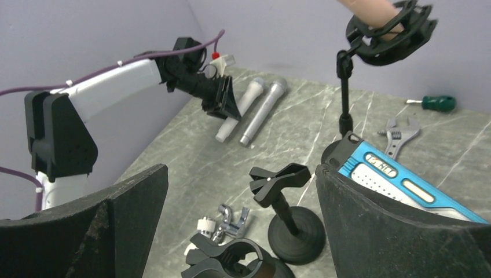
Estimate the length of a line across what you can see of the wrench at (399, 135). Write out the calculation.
Physical size ≈ 5.6 cm
Edges: (387, 124), (406, 142)
Apparent size = √((406 - 387)² + (142 - 124)²) = 26 px
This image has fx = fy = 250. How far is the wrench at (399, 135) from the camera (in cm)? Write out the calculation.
Distance = focal length · physical size / apparent size = 250 · 5.6 / 26 = 53.8 cm
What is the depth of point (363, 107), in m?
0.624
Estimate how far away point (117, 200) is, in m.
0.094
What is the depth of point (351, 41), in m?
0.352
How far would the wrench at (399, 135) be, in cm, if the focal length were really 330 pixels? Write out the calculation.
Distance = focal length · physical size / apparent size = 330 · 5.6 / 26 = 71.1 cm
